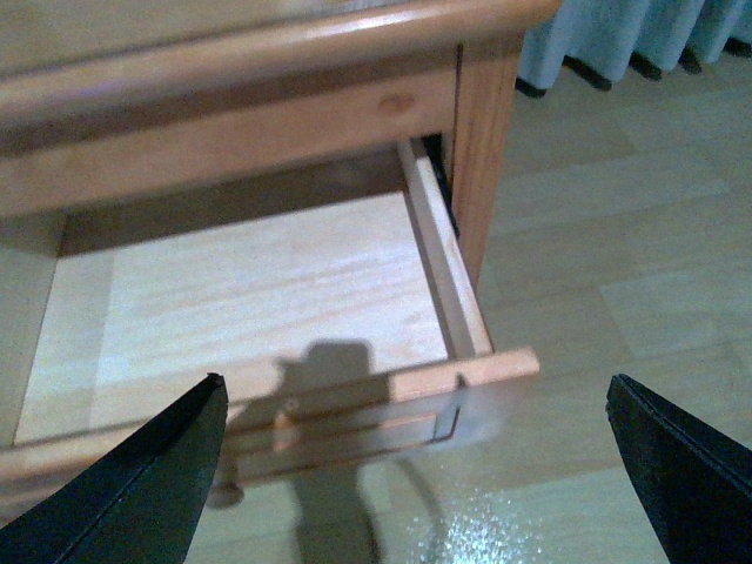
> side-to-side offset of the drawer located at x=311, y=284 from fingertips
a: right: 6.3 cm
b: left: 6.3 cm
b: left: 6.3 cm
> remaining fingertip advance to the drawer located at x=311, y=284?
a: 45.5 cm
b: 77.4 cm
c: 131.5 cm
d: 26.8 cm
d: 26.8 cm
